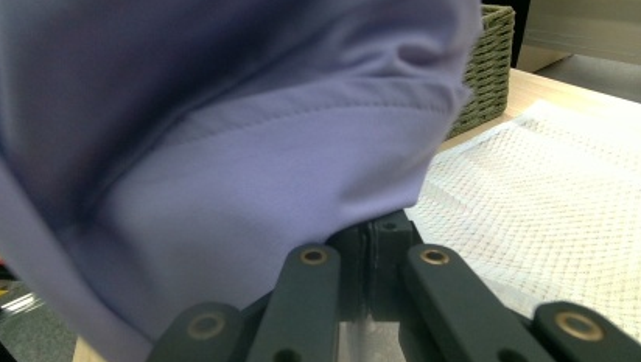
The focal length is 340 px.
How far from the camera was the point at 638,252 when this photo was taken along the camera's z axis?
23.1cm

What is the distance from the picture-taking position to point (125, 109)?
9.4 centimetres

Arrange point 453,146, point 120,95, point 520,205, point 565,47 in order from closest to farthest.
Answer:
point 120,95, point 520,205, point 453,146, point 565,47

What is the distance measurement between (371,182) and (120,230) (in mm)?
82

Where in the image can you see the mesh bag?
(556, 205)

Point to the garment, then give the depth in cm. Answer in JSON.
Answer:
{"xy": [229, 151], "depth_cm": 9.8}

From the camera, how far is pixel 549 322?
5.3 cm

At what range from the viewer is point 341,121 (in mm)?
94

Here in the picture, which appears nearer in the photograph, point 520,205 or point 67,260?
point 67,260

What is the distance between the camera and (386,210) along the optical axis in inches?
3.72

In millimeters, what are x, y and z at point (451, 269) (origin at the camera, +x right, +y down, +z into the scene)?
(26, 18, 67)

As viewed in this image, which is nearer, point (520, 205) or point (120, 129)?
point (120, 129)

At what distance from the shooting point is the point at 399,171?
0.324ft

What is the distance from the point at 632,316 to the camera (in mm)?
201

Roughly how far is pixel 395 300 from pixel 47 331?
1519mm

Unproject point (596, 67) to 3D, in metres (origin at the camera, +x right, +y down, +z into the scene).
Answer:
(1.309, -0.539, 1.580)

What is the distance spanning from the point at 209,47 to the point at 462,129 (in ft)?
1.167

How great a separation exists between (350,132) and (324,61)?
0.030 m

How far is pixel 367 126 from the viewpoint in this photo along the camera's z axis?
94 millimetres
